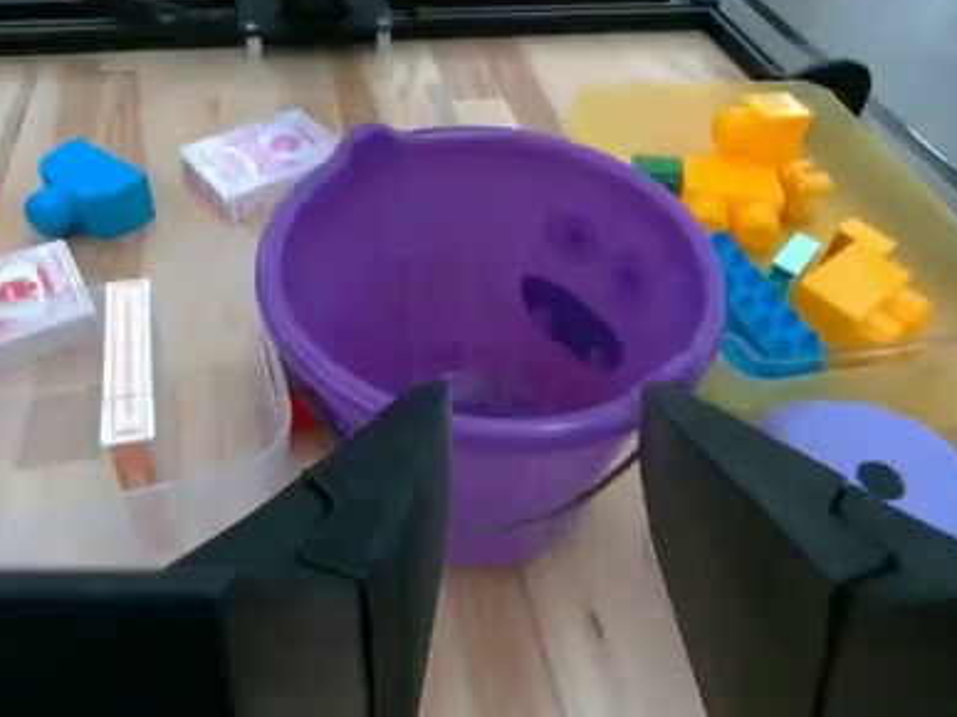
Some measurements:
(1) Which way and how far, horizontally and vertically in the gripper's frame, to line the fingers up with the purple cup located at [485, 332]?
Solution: 0.005 meters to the left, 0.110 meters down
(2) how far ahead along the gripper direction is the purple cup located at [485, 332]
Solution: approx. 0.266 meters
